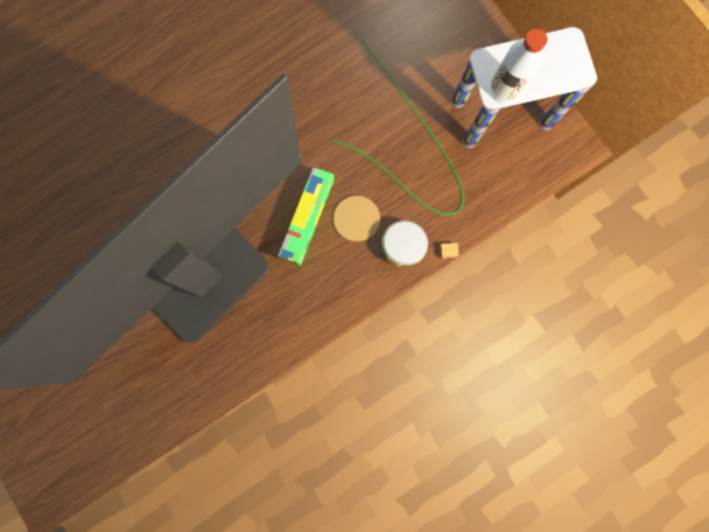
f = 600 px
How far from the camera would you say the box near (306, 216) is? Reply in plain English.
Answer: Estimated at 112.9cm.
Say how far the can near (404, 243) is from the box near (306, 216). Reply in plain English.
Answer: roughly 19.1cm
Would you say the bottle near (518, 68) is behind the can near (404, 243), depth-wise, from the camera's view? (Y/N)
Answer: N
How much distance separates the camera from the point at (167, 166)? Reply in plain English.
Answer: It's 117.2cm away.
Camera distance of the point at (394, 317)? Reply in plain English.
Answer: The camera is 178.1cm from the point at (394, 317).
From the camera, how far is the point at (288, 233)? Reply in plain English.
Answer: It's about 112.3cm away.
